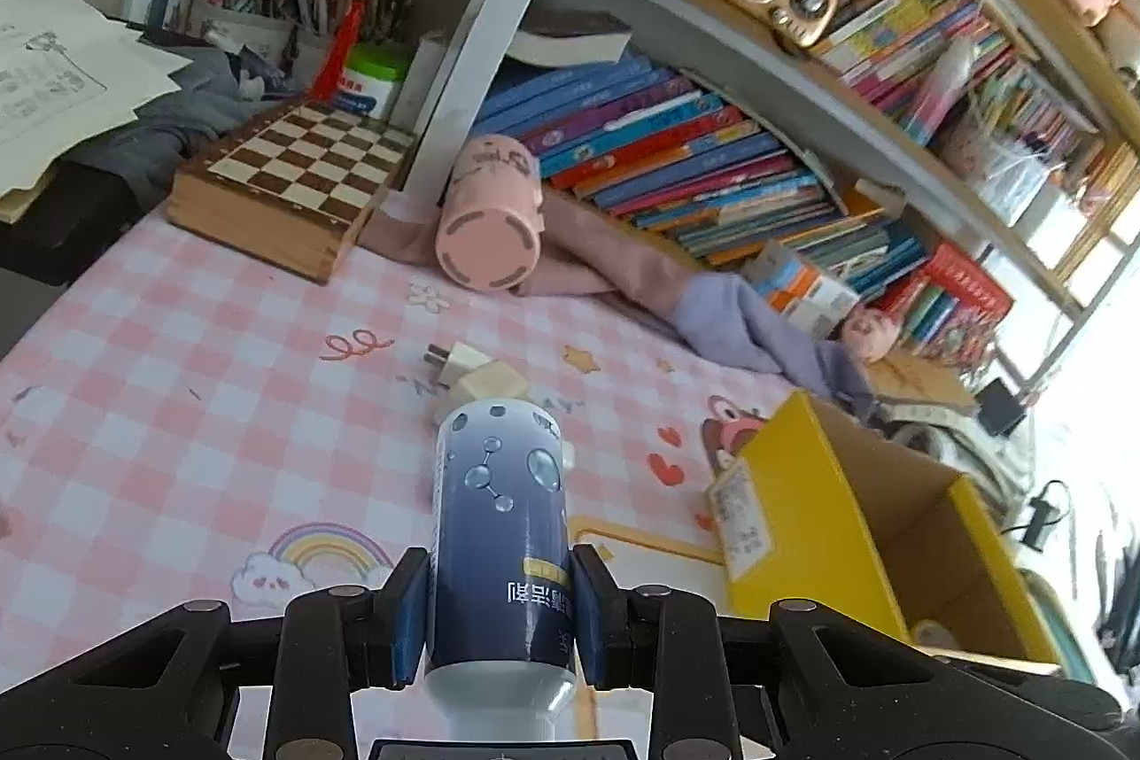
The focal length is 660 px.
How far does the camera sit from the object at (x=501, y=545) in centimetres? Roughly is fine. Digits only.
13
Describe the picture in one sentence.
A black gripper holds a bottle over a cluttered table with a yellow box, a pink cup and a chessboard box, beside shelves of books.
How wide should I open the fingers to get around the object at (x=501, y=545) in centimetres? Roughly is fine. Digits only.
3
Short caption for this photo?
Gripper holding a blue bottle
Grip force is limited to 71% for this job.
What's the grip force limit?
71%
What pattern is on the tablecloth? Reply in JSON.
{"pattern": "pink and white checks"}
